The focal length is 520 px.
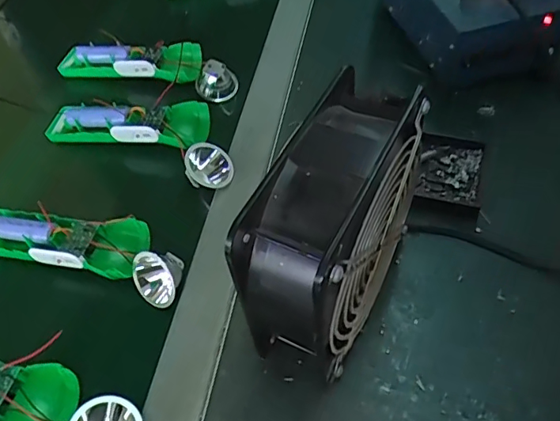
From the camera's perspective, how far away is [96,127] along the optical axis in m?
0.456

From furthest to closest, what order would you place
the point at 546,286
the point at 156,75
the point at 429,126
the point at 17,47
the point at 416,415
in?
the point at 17,47
the point at 156,75
the point at 429,126
the point at 546,286
the point at 416,415

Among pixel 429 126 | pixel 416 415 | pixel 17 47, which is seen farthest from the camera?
pixel 17 47

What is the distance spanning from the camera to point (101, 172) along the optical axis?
50.2 cm

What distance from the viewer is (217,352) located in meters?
0.353

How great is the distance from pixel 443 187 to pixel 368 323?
4.86 inches

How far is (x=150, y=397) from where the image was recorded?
341 mm

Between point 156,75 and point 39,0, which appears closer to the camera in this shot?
point 156,75

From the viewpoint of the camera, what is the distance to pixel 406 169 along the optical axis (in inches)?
11.40

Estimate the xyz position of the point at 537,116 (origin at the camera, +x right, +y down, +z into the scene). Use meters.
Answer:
(0.210, -0.076, 0.420)

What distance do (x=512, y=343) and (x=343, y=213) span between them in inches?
6.98

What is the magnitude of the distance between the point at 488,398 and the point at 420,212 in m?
0.139

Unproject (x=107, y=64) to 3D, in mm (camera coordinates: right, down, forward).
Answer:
(-165, -140, 493)

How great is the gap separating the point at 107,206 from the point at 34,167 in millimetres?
83

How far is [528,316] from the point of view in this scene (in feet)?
1.125

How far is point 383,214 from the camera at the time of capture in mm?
292

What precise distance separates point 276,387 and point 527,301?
0.179 m

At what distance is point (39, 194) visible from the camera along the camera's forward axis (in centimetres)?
52.4

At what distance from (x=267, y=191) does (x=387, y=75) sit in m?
0.279

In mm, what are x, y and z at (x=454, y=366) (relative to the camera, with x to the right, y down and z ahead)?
(112, 100, 331)

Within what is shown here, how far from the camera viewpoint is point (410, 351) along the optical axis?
1.113 ft

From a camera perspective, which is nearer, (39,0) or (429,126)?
(429,126)

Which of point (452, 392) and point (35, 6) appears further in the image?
point (35, 6)
